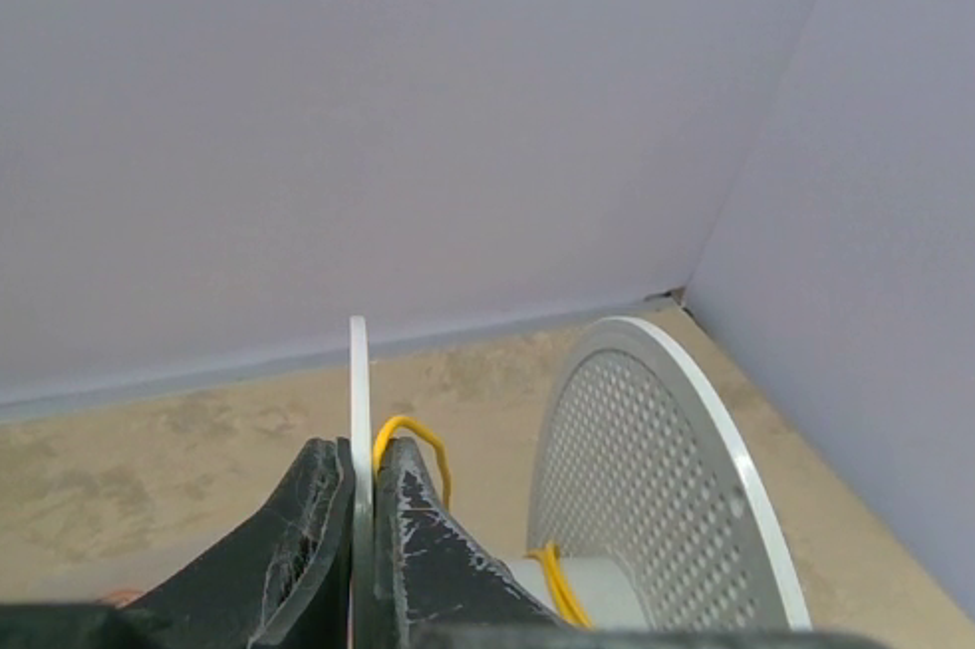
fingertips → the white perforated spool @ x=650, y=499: 0.070 m
